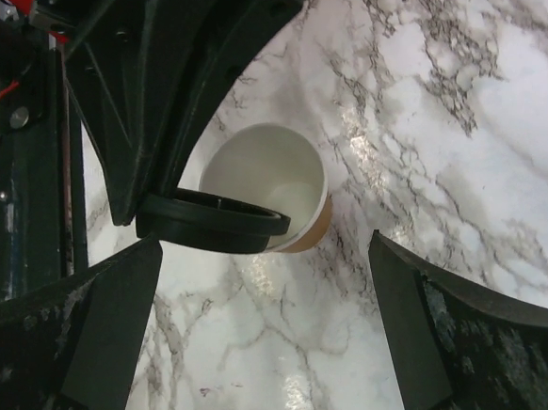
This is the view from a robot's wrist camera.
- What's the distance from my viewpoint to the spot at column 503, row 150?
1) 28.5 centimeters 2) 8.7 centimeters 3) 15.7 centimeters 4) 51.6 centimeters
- 1) 28.5 centimeters
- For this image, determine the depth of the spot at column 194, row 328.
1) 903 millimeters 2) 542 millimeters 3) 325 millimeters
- 3) 325 millimeters
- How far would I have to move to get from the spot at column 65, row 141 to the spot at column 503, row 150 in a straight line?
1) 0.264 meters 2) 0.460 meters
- 2) 0.460 meters
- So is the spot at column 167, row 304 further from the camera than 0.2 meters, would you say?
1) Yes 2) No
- 1) Yes
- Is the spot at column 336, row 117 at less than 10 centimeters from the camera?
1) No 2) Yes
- 1) No
